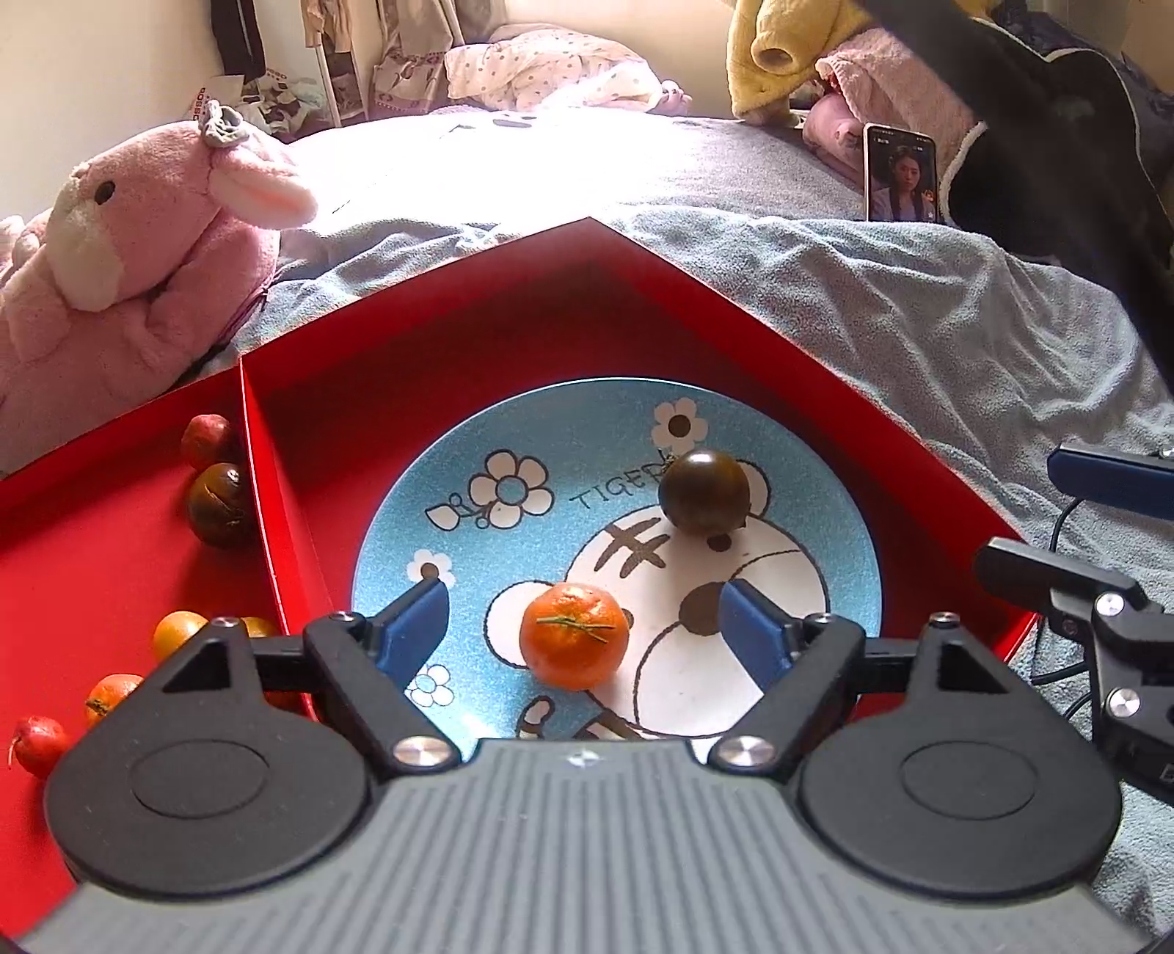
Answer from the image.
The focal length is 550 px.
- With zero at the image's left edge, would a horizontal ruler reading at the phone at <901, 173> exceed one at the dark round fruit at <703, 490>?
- yes
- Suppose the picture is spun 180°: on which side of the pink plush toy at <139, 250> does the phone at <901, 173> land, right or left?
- left
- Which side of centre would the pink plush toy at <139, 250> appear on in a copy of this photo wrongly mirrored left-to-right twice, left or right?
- left
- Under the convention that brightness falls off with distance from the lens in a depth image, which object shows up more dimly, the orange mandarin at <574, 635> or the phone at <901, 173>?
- the phone
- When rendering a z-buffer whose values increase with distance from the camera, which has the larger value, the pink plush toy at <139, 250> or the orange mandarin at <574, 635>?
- the pink plush toy
